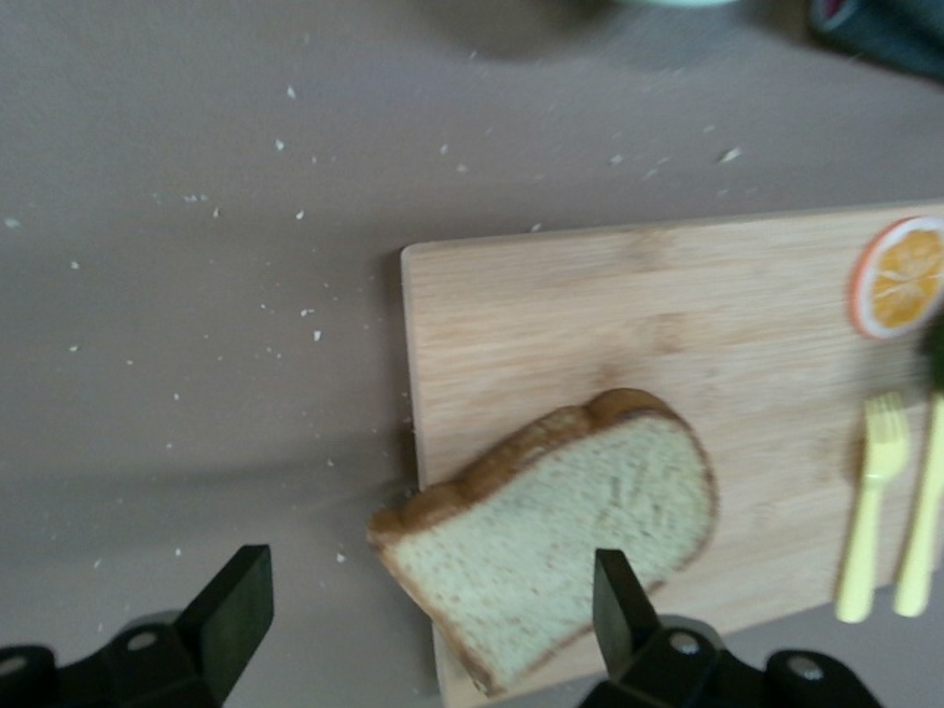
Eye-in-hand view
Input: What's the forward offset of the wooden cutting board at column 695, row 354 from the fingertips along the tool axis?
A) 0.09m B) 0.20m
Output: A) 0.09m
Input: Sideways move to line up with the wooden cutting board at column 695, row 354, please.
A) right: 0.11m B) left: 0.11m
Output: A) right: 0.11m
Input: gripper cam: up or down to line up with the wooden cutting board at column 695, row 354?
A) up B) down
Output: A) up
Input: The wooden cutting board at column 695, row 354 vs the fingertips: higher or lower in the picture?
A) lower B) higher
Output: B) higher
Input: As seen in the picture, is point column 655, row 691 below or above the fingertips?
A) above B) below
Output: B) below
